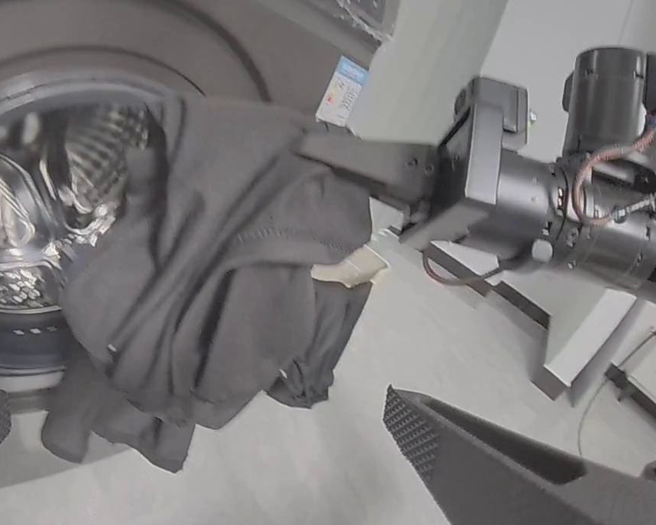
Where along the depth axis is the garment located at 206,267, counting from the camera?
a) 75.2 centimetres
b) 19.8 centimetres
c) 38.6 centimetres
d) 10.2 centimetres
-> b
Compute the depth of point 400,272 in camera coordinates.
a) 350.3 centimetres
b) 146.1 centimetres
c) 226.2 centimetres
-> c
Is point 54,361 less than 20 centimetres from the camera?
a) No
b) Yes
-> a
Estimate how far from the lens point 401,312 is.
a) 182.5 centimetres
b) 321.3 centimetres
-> a
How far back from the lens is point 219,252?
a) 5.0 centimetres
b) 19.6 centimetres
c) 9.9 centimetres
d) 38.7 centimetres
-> b
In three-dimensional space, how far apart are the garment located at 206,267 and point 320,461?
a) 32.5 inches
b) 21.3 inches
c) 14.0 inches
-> a
